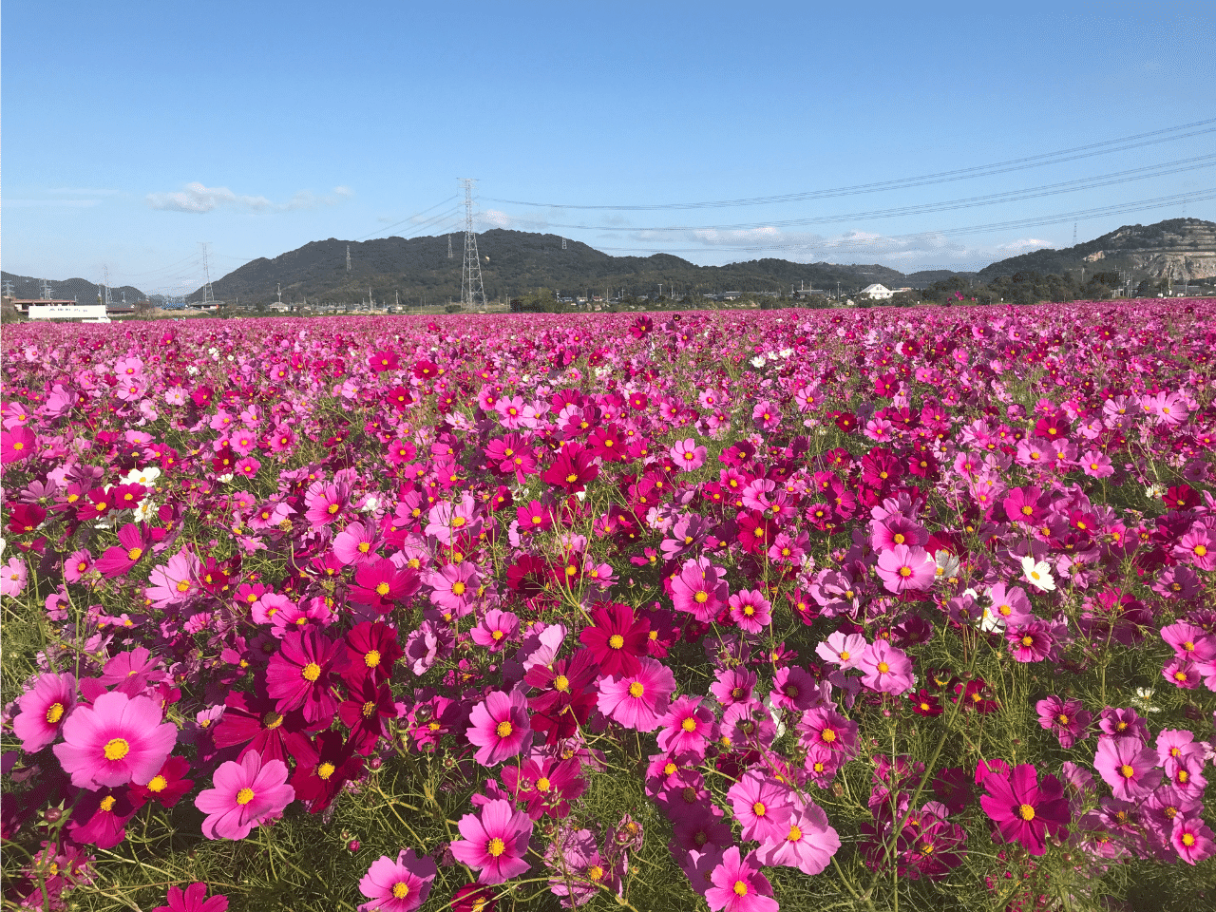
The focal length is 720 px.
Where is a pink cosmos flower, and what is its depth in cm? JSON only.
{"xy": [114, 742], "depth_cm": 47.8}
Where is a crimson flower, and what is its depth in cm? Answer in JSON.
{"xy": [1025, 807], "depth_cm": 48.5}
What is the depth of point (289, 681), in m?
0.481
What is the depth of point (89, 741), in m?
0.478
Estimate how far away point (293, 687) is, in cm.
48.1
